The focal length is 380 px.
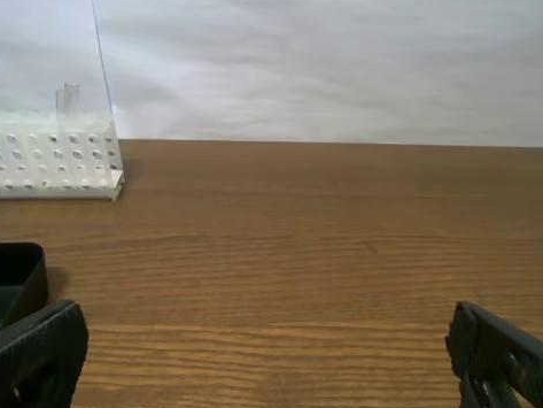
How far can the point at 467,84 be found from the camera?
59.9 cm

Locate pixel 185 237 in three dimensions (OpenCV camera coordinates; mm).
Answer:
(-93, 36, 406)

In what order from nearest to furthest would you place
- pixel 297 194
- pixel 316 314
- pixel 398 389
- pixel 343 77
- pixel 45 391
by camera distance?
pixel 45 391 < pixel 398 389 < pixel 316 314 < pixel 297 194 < pixel 343 77

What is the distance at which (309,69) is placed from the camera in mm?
574

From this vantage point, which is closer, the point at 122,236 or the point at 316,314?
the point at 316,314

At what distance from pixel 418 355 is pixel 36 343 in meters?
0.28

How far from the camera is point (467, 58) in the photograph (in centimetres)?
57.5

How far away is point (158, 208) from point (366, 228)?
24.7 centimetres

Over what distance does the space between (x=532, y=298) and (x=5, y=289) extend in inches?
18.92

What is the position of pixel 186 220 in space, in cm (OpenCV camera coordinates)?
(-9.8, 1.9, 43.3)

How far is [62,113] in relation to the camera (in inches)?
17.54

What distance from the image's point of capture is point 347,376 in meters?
0.28

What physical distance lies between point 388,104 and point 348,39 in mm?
124

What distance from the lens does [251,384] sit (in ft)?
0.87

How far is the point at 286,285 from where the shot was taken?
13.80 inches

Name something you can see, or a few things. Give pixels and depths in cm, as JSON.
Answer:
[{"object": "rack", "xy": [31, 159], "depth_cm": 43.0}]

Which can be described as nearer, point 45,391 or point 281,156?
point 45,391

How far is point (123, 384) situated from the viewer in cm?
26.0
